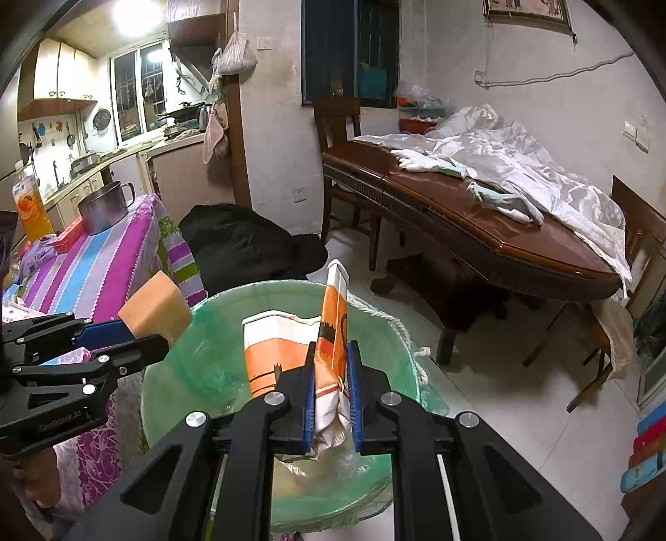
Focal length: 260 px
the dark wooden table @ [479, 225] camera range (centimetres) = 36.0
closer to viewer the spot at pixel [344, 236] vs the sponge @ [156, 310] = sponge @ [156, 310]
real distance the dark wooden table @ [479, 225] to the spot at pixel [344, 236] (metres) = 1.428
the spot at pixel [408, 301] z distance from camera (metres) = 1.262
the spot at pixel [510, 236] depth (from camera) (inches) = 13.4
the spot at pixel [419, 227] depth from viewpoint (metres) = 0.475
